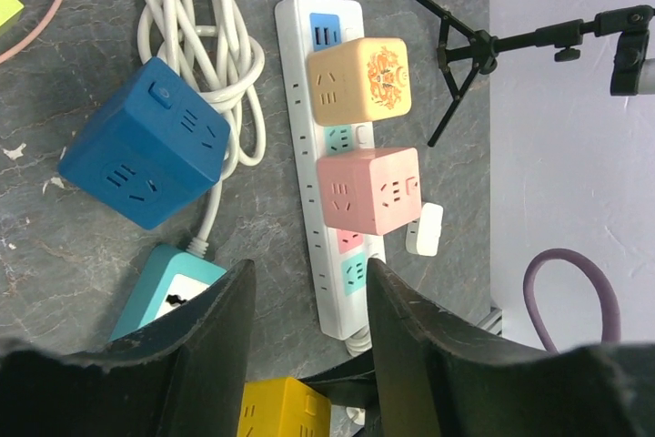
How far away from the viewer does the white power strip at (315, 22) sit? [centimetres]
30.8 centimetres
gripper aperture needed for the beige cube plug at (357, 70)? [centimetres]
7.6 centimetres
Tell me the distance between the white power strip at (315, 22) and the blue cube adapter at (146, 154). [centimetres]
18.9 centimetres
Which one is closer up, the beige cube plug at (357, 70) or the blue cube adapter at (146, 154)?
The blue cube adapter
